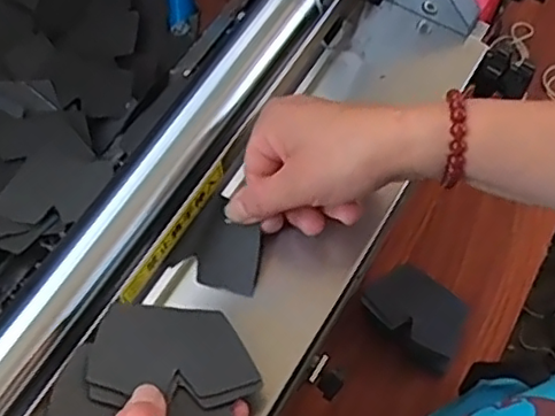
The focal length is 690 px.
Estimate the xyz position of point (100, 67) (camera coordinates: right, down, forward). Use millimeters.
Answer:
(-151, -120, 590)

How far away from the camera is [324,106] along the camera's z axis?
38.6 cm

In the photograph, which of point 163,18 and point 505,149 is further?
point 163,18

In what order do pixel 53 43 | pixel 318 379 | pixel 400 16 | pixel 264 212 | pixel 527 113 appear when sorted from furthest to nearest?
pixel 53 43
pixel 400 16
pixel 318 379
pixel 264 212
pixel 527 113

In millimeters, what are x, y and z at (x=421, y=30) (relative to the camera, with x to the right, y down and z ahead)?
(109, -135, 520)

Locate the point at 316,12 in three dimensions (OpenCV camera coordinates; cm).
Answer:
(2.7, -13.5, 47.5)

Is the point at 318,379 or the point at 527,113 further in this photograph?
the point at 318,379

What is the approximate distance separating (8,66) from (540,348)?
1070 mm

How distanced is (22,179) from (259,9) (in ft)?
0.681

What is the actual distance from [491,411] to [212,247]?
0.619 ft

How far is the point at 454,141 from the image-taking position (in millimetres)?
349

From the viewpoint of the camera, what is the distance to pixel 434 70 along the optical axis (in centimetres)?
49.8

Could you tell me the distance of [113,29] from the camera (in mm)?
602

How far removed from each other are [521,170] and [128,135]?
0.970 ft

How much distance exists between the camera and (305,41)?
47.8 cm

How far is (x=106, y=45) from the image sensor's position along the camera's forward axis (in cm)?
59.8

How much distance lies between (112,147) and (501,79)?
0.300 meters

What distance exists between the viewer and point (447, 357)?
0.560 metres

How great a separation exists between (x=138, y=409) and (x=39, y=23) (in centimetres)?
38.2

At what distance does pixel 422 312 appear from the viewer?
1.884 ft

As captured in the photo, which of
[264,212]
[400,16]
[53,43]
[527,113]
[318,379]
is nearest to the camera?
[527,113]

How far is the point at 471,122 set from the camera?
34.7 cm
